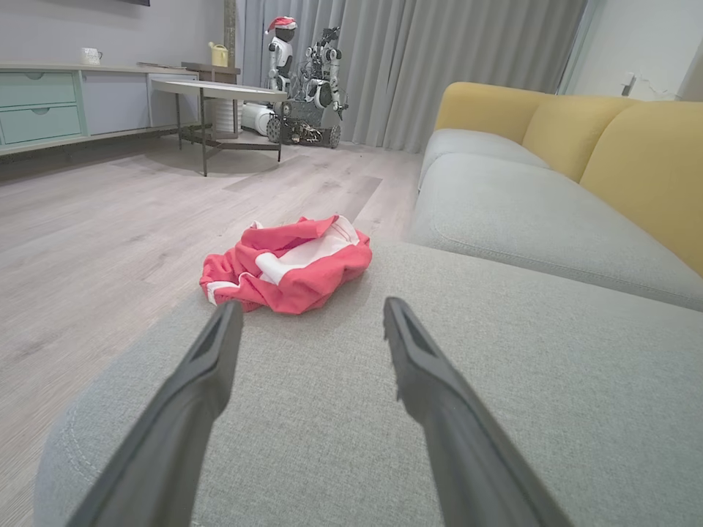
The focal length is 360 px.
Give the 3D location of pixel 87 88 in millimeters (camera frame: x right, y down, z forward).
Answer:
(-1371, -923, 1721)

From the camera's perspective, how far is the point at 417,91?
3581mm

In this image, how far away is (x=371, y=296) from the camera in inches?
15.67

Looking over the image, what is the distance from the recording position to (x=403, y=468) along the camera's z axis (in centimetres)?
23.2

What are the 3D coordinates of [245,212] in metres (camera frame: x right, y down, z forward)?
(-0.479, -0.231, 1.588)

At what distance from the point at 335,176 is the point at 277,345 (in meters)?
2.232

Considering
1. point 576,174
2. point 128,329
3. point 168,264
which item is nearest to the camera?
point 128,329

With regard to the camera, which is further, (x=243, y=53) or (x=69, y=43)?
(x=243, y=53)

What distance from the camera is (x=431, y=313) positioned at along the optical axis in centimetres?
38.1

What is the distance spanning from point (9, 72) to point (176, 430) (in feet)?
6.875

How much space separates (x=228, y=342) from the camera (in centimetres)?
8.6

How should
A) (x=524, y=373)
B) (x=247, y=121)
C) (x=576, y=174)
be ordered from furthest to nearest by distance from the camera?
1. (x=247, y=121)
2. (x=576, y=174)
3. (x=524, y=373)

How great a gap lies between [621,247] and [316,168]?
81.22 inches

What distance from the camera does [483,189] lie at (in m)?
1.006

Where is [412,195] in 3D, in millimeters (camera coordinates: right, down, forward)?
(371, -416, 2280)

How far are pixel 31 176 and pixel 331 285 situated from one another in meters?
2.074

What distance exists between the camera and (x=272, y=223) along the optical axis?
152.7 centimetres

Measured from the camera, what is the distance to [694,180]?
0.916 meters

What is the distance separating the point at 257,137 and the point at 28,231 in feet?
8.093

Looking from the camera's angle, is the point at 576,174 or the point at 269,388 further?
the point at 576,174

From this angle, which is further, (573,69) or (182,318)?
(573,69)

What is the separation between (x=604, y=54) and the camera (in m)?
2.477

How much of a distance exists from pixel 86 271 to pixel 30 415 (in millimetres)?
530
